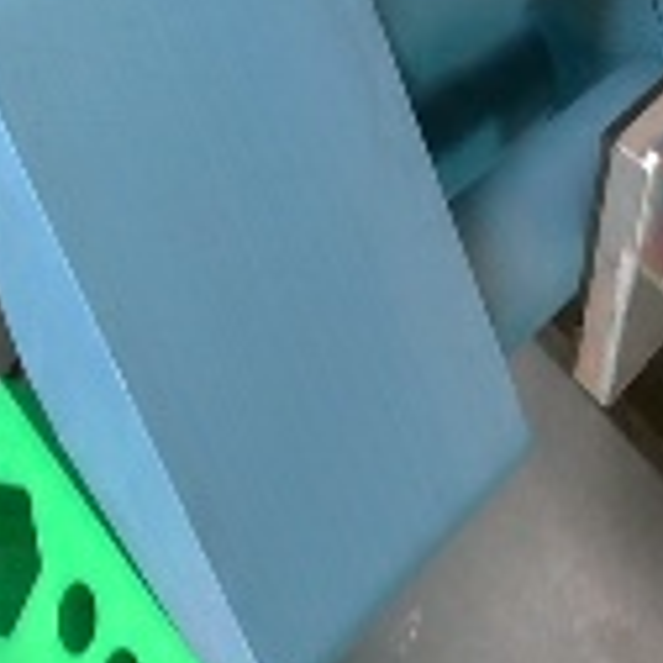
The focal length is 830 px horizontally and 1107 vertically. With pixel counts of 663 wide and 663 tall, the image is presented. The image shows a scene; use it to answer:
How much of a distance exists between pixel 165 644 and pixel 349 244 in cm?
24.9

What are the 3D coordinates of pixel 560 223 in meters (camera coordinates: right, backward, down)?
(0.036, -0.126, -0.013)

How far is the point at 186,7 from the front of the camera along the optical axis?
0.10 metres

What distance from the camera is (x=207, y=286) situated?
96 millimetres

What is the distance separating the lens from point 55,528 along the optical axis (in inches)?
14.23

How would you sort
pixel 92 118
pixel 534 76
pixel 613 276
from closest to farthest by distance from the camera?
pixel 92 118 → pixel 613 276 → pixel 534 76

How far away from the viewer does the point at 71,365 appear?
11.3 centimetres

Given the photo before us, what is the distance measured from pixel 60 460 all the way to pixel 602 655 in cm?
23.3

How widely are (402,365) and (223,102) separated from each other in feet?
0.10

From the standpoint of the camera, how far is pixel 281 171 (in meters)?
0.10

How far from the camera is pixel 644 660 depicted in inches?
10.90

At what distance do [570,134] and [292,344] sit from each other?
5.9 centimetres

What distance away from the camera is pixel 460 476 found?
10.8 centimetres

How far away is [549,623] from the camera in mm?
296

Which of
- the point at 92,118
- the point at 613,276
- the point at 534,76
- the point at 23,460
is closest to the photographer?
the point at 92,118

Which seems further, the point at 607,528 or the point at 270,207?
the point at 607,528

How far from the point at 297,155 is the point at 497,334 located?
38 millimetres

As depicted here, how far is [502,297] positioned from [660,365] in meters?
0.19

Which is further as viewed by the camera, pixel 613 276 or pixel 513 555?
pixel 513 555

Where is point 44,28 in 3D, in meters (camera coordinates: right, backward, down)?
(-0.029, -0.091, -0.023)

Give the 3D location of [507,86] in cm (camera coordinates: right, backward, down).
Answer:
(3.4, -15.9, -3.6)

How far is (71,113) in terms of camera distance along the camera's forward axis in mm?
92

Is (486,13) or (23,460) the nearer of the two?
(486,13)
